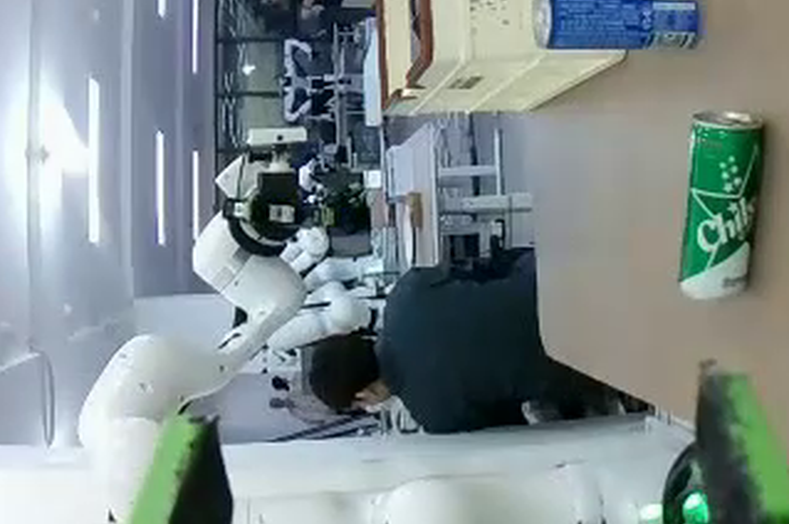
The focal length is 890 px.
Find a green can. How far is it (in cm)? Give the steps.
Position in the image: (725, 206)
Endpoints: (715, 297), (729, 114)
Apparent size = sqrt((729 - 715)^2 + (297 - 114)^2) = 184 px
True size: about 13.6 cm
Distance = focal length * true size / apparent size = 890 * 13.6 / 184 = 65.8 cm
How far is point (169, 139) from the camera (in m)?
4.95
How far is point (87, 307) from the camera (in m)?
4.20
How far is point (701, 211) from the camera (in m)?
0.63
